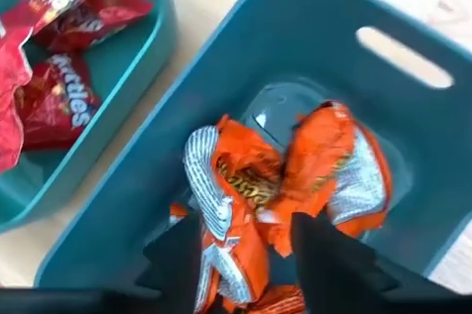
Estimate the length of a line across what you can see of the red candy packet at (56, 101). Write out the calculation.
True span ≈ 5.6 cm
Edge pixels: (49, 59), (65, 147)
Apparent span = √((65 - 49)² + (147 - 59)²) = 89 px
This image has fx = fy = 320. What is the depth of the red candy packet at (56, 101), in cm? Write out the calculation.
Distance = focal length · true span / apparent span = 320 · 5.6 / 89 = 20.1 cm
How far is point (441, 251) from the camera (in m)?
0.14
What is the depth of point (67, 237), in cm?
13.8
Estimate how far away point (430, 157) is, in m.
0.17
